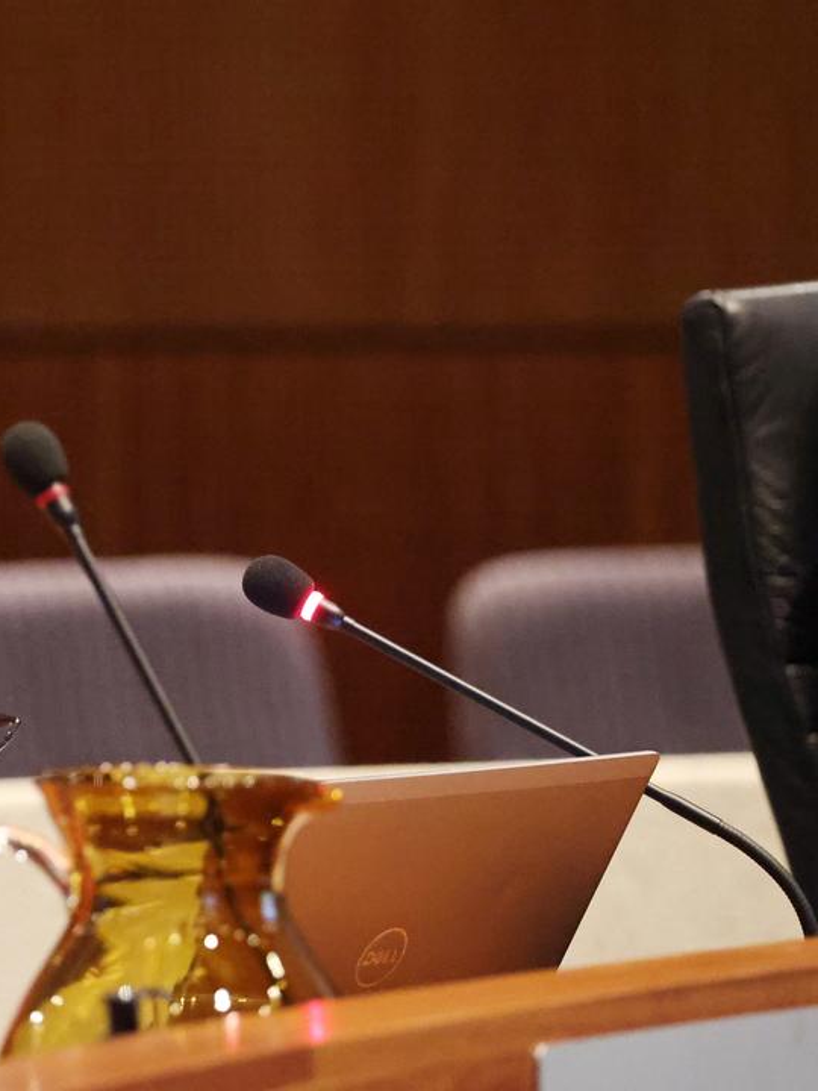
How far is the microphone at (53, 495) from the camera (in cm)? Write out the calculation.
Opposite edges: (3, 433), (200, 762)
Real span across the view ≈ 16.3 cm
Apparent span = √((200 - 3)² + (762 - 433)²) = 383 px
Focal length ≈ 11320 px
Distance from the camera = focal length × real span / apparent span = 11320 × 16.3 / 383 = 481.8 cm
